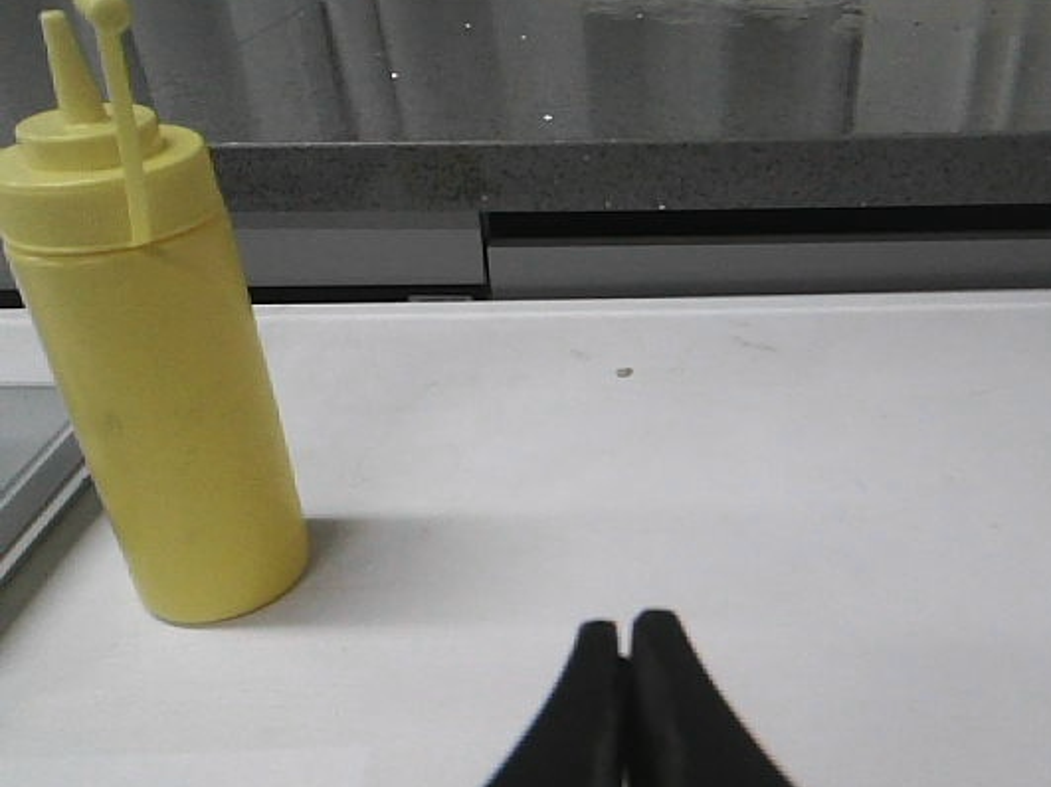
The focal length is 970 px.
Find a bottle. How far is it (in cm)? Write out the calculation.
Location: (171, 368)
Opposite edges: (44, 12), (245, 614)
Span in the image = √((245 - 44)² + (614 - 12)²) = 635 px
Real span ≈ 19.8 cm
Depth = focal length · real span / span in the image = 970 · 19.8 / 635 = 30.2 cm
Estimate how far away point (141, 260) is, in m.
0.275
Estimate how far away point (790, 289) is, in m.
0.592
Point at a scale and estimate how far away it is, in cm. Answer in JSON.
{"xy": [30, 487], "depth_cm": 36.7}
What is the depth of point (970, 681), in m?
0.322
